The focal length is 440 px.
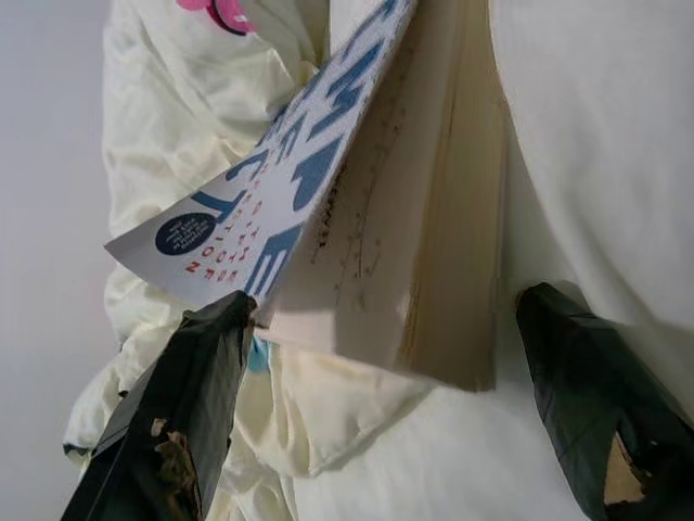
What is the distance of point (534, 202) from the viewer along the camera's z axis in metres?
0.104

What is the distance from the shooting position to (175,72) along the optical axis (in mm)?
294

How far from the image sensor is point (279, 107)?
30.3 centimetres

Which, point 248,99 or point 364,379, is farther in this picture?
point 248,99

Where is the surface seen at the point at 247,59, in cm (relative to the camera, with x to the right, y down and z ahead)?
(-6.4, -12.5, 28.1)

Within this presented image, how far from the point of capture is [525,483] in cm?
11.6

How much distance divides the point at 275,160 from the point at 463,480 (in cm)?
15.2

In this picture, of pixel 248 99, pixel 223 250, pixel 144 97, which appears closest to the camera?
pixel 223 250

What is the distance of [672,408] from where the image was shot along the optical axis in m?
0.065

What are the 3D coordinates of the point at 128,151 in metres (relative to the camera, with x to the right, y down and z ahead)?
(-0.189, -0.089, 0.377)

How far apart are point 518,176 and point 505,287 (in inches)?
1.07

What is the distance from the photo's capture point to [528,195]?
105 mm

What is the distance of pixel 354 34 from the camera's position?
218mm

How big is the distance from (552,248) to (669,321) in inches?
1.04

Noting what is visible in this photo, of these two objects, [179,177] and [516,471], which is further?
[179,177]

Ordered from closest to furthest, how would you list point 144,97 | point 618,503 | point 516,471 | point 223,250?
point 618,503, point 516,471, point 223,250, point 144,97

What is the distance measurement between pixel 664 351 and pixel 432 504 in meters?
0.085

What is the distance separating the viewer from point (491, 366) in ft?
0.367

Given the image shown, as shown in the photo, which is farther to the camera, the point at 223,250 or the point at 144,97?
the point at 144,97

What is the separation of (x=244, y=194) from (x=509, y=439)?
0.530 ft

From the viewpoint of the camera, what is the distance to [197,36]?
274 mm

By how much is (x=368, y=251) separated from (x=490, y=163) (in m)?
0.040

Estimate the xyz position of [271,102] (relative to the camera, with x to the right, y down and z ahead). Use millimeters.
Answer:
(-52, -103, 298)
